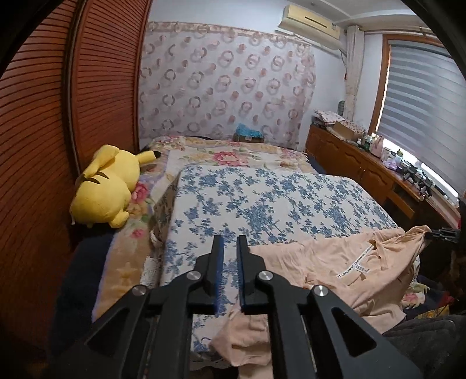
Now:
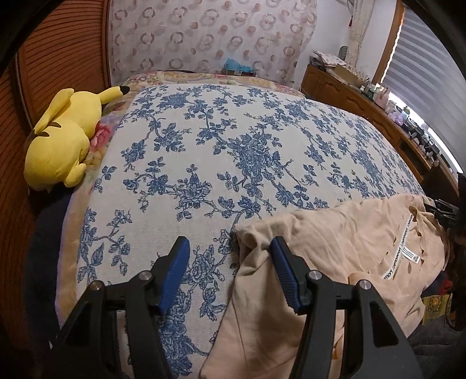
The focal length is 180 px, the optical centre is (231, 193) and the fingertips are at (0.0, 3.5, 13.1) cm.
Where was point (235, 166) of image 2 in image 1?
[247, 224]
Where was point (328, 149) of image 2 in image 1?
[305, 211]
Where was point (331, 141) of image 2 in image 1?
[309, 204]
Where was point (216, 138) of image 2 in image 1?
[236, 209]
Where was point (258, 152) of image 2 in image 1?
[260, 216]
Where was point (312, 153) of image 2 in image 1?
[293, 215]
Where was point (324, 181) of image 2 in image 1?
[298, 230]
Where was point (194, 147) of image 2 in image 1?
[224, 213]
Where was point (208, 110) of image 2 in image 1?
[231, 189]
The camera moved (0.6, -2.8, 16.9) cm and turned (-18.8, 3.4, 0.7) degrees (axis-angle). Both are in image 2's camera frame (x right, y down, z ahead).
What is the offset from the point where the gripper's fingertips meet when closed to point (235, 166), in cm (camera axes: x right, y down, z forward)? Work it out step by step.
In image 1: (247, 224)
Lens distortion: small
With the camera's turn undone = (247, 224) rotated by (18.8, -3.4, -0.7) degrees = (236, 164)
Disparity in y = 164 - 166 = -2 px, too small to triangulate
Depth ~ 18.1 cm
Right of the camera = (x - centre x) * depth / focal length = (235 - 231) * 18.1 / 180 = 0.4 cm
Down from the camera = (y - centre y) * depth / focal length = (166 - 193) * 18.1 / 180 = -2.7 cm
Offset = (right, down, depth) - fingertips = (0.4, -2.7, 18.1) - (0.0, 3.5, 13.1) = (0.4, -6.2, 5.0) cm
Would closing now pinch that exact spot? no
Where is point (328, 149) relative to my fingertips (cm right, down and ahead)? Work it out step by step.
In image 1: (305, 211)
Lens distortion: too large to triangulate
Depth ~ 24.0 cm
Right of the camera ~ 14.8 cm
Down from the camera ~ -6.7 cm
Offset = (right, down, depth) - fingertips = (14.8, -6.7, 24.0) - (0.0, 3.5, 13.1) = (14.8, -10.2, 10.9) cm
Would closing now pinch that exact spot? no
